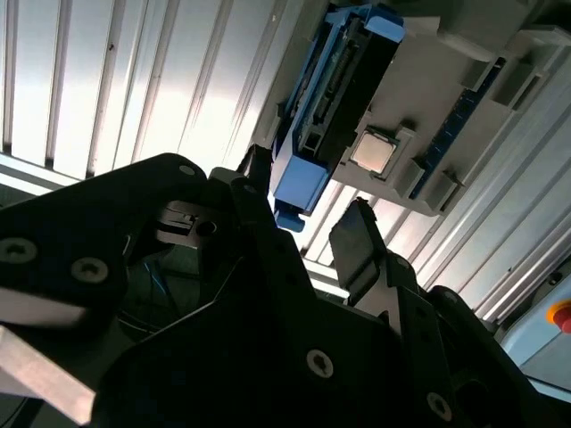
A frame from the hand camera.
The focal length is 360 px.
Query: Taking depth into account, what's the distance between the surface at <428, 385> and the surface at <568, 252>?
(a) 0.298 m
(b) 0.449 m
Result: (b) 0.449 m
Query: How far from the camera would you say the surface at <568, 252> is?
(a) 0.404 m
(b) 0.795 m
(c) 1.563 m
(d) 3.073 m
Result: (a) 0.404 m
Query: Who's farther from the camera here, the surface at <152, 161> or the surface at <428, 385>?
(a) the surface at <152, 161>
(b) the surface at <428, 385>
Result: (a) the surface at <152, 161>
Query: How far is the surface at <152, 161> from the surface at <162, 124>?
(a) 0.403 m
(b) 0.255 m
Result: (b) 0.255 m
